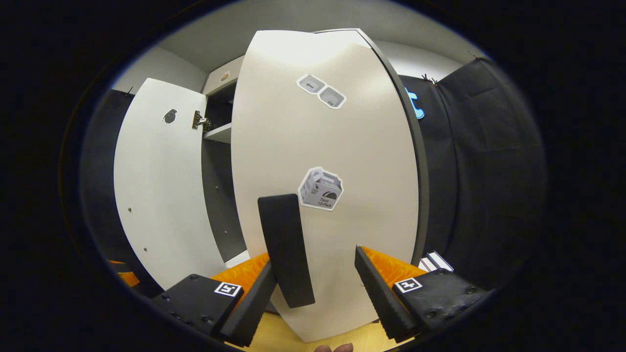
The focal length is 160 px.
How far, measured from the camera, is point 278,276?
0.372 ft

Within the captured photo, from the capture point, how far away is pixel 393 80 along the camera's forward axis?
21.5cm

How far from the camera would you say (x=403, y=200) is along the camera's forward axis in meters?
0.212

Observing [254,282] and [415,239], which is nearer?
[254,282]

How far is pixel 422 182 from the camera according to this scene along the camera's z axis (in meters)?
0.210

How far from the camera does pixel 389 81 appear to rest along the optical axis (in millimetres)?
215

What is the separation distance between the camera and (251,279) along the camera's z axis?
3.29 inches

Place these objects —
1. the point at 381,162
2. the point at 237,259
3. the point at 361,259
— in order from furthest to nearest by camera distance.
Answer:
1. the point at 237,259
2. the point at 381,162
3. the point at 361,259

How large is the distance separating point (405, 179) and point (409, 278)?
17.9 cm

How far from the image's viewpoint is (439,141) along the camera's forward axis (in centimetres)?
73.9

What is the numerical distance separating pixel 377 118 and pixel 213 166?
428 mm

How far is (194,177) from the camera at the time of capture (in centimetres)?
30.7

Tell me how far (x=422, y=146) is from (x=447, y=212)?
920 mm

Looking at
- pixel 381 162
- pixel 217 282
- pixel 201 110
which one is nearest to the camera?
pixel 217 282

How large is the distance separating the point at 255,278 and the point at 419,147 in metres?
0.284

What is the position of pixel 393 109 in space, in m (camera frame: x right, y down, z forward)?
(0.131, -0.133, 0.213)

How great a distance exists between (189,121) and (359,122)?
394 millimetres

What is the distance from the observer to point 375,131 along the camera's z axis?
0.686ft

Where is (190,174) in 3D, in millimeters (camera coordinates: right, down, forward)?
(-300, -13, 296)

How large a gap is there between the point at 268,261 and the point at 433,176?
101.0 cm

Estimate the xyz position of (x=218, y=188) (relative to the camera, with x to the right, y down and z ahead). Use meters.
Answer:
(-0.279, 0.031, 0.399)

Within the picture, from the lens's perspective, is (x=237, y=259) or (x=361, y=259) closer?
(x=361, y=259)

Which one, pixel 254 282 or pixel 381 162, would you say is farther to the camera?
pixel 381 162
